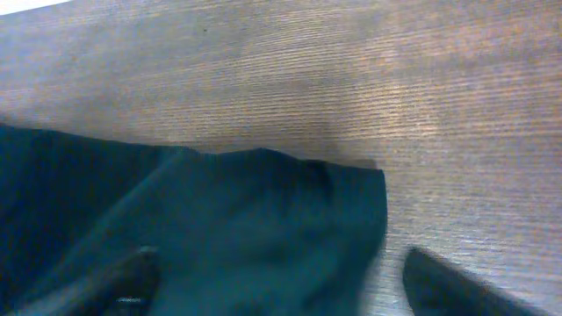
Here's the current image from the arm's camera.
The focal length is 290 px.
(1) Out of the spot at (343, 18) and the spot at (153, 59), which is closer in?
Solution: spot at (343, 18)
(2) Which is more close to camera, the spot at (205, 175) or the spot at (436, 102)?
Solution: spot at (436, 102)
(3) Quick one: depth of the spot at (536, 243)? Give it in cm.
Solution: 14.7
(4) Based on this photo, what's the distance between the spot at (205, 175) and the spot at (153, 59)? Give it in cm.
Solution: 11.4
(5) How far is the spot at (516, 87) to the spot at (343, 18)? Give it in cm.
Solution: 11.2
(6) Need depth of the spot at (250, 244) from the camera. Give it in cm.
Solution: 18.1
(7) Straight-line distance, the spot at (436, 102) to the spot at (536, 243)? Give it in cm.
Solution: 9.0
